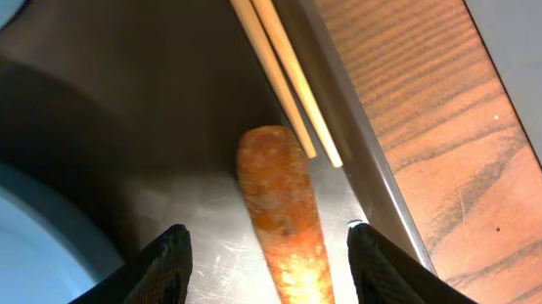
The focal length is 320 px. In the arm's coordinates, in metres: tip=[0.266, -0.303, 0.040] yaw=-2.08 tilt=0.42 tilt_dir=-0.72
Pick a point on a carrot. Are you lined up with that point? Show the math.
Carrot: pixel (272, 163)
Where the gripper would land: (259, 219)
Offset right in the image: about 0.004 m
Offset up in the image: about 0.021 m
Image right, in the arm's axes = (cos(yaw), sin(yaw)) = (cos(-2.08), sin(-2.08)) = (-0.487, -0.873)
Image up, in the arm's axes = (-sin(yaw), cos(yaw)) = (0.873, -0.487)
Move = offset right * image right + offset up * image up = 0.004 * (-0.487, -0.873) + 0.021 * (0.873, -0.487) = (0.016, -0.014) m
Target = tip + move = (0.266, -0.303) + (0.016, -0.014) = (0.282, -0.317) m
Distance to move = sqrt(0.016^2 + (-0.014)^2) = 0.021 m
Lined up (within 0.02 m)? 0.021 >= 0.02, so no
